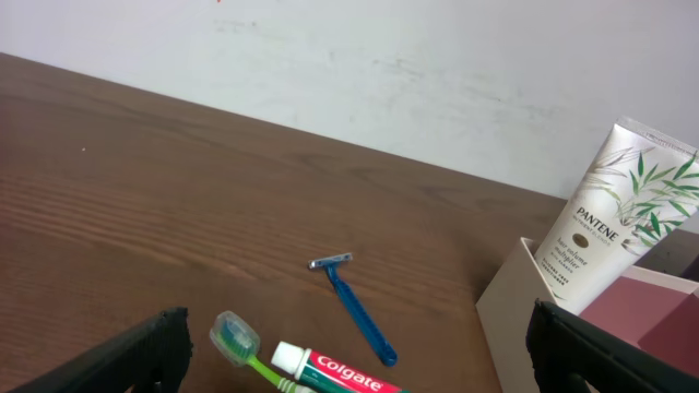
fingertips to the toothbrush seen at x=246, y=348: 7.0 inches
